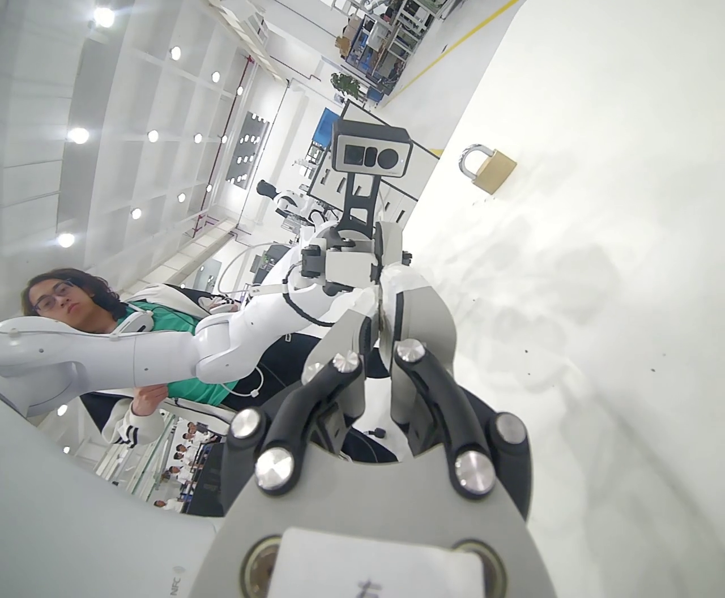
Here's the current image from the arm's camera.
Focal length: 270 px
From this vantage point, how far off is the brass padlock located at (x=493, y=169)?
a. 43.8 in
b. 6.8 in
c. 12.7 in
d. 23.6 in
c. 12.7 in
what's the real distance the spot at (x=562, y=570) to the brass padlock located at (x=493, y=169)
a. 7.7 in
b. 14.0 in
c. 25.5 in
b. 14.0 in
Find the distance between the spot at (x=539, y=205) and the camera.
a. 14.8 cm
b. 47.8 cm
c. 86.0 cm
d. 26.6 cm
d. 26.6 cm
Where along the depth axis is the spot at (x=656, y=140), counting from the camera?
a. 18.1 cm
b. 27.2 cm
a. 18.1 cm
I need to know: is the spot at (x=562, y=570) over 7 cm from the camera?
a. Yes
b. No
a. Yes
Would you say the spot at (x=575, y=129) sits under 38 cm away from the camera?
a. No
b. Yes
b. Yes
